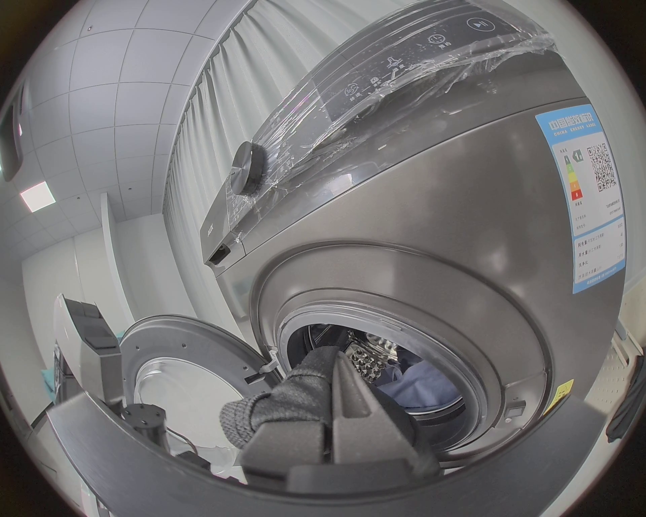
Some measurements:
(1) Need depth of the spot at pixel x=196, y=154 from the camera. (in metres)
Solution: 1.380m
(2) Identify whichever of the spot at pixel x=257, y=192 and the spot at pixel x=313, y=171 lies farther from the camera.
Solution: The spot at pixel x=257, y=192
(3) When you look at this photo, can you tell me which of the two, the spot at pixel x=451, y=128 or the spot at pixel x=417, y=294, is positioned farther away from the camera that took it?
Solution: The spot at pixel x=417, y=294
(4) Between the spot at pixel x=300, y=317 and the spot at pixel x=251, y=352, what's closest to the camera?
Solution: The spot at pixel x=300, y=317
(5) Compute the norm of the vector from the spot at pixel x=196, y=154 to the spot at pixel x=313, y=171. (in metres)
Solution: 2.053m
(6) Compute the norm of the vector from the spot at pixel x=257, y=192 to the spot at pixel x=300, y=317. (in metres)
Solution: 0.154m
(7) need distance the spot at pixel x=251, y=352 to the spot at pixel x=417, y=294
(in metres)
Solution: 0.328m
